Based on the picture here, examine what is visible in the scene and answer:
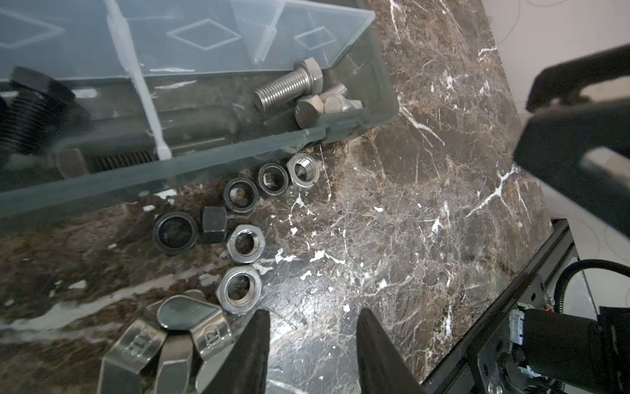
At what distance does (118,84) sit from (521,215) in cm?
48.4

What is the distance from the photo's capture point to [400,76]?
0.252 meters

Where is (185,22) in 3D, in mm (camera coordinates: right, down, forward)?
(-60, -76, 103)

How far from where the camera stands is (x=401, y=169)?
22.7 cm

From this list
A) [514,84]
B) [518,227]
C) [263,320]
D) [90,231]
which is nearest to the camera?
[263,320]

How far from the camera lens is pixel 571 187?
6.7 cm

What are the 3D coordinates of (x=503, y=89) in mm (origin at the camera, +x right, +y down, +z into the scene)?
(329, -175, 394)

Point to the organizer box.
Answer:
(202,158)

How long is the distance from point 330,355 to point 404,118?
0.717 feet

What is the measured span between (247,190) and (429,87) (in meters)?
0.260

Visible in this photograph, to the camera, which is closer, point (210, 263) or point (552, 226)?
point (210, 263)

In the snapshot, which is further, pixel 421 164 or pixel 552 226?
pixel 552 226

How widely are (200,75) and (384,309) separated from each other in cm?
21.1

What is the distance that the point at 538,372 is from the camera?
242 millimetres

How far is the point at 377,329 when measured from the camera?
0.081 metres

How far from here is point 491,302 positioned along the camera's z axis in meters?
0.267

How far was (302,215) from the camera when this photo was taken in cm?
16.4

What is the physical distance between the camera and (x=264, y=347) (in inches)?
3.29
